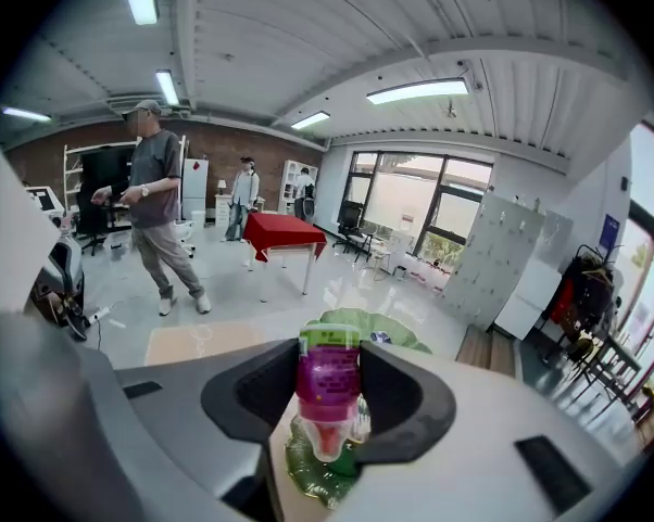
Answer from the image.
Camera distance of pixel (443, 160)?
A) 1.22 m B) 5.19 m C) 10.72 m D) 2.51 m
D
Determine whether pixel (410, 282) is positioned farther from the camera than pixel (403, 196).
A) Yes B) No
B
How far is pixel (403, 196) to pixel (247, 136)?
A) 1.21 m B) 4.19 m C) 2.25 m D) 0.65 m
B
